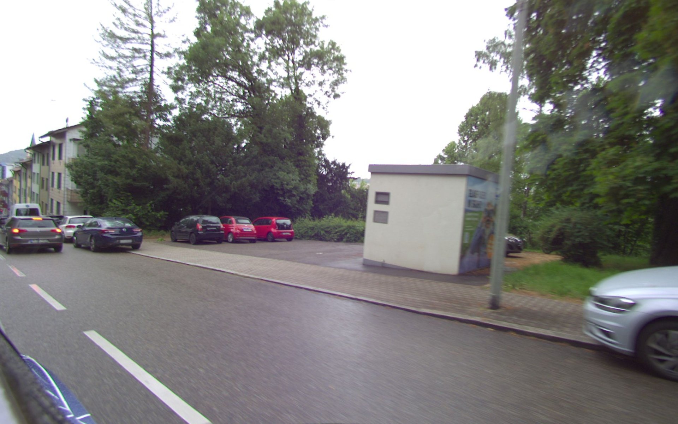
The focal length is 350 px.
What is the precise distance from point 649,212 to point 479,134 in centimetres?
2675

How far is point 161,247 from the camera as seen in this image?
17.0 meters

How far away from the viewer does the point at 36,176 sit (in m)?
46.5

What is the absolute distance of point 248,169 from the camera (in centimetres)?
2420

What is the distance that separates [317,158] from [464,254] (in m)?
28.8

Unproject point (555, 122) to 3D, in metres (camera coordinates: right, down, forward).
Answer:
(8.36, -3.23, 13.29)

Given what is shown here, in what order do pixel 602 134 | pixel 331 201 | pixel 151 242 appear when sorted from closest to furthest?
pixel 602 134 → pixel 151 242 → pixel 331 201

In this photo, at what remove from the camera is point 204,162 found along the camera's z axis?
22230mm

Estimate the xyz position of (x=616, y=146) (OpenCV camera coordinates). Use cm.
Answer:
(885, -196, 1102)

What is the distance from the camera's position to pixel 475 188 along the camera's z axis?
913 centimetres

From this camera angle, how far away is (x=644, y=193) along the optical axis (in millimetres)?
7977

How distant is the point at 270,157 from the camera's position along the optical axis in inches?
1142

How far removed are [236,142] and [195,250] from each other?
1049 centimetres

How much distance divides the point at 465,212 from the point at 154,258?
11363 mm

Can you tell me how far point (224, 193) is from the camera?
22.9 metres

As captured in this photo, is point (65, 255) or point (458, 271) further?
point (65, 255)

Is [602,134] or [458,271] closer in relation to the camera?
[458,271]

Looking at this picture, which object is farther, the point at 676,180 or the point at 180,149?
the point at 180,149

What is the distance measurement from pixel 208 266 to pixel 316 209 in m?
23.4

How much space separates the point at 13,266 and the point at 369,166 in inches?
429

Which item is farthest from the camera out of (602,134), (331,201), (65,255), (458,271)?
(331,201)

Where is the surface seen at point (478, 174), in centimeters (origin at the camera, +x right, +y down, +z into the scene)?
(376, -91, 915)

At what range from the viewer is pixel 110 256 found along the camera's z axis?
13672mm
